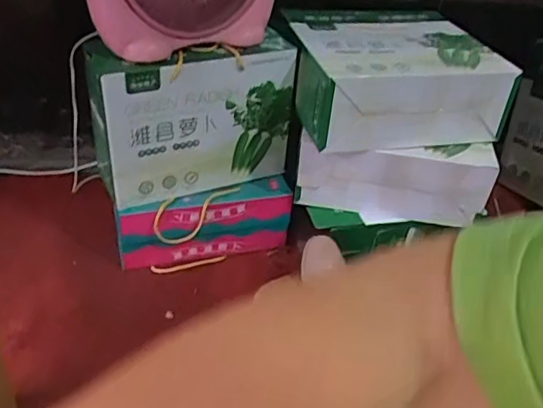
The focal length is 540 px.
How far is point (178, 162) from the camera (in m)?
0.933
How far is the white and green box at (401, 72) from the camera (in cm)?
101.5
